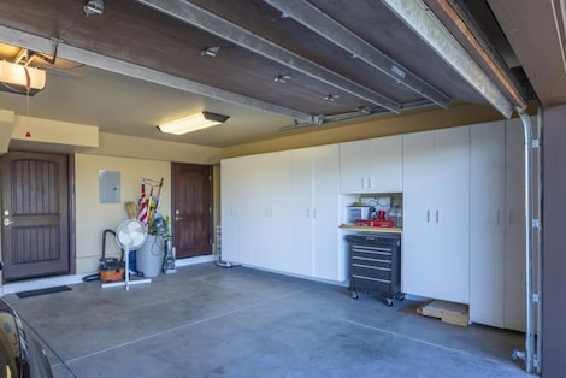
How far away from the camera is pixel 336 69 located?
2.87m

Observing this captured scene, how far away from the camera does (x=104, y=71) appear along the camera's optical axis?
10.5 feet

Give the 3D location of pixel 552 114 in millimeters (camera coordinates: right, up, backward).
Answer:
(2040, 554, -2655)

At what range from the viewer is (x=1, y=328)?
127 centimetres

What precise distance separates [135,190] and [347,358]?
5.38m

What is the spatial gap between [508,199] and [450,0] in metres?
2.66

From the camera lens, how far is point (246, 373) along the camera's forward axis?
2.71m

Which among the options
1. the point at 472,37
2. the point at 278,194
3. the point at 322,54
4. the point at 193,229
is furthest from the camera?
the point at 193,229

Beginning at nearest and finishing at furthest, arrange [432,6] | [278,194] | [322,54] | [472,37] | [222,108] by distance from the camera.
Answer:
[432,6]
[472,37]
[322,54]
[222,108]
[278,194]

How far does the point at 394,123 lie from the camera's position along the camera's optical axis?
4.96 metres

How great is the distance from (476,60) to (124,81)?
301cm

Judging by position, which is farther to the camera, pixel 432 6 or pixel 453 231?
pixel 453 231

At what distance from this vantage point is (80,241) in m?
6.13

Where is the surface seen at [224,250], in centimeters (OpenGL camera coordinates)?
(-118, -128, -710)

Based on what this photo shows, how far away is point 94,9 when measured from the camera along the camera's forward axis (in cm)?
192

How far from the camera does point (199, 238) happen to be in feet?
25.7

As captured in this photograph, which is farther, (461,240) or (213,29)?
(461,240)

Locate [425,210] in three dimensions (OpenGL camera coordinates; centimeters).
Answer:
(172, -26, -418)

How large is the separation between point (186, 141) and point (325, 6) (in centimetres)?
537

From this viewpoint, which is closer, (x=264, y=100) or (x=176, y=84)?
(x=176, y=84)

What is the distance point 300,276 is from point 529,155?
3910 millimetres

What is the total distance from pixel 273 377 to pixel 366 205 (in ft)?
10.5

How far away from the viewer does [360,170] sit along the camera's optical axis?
490 cm
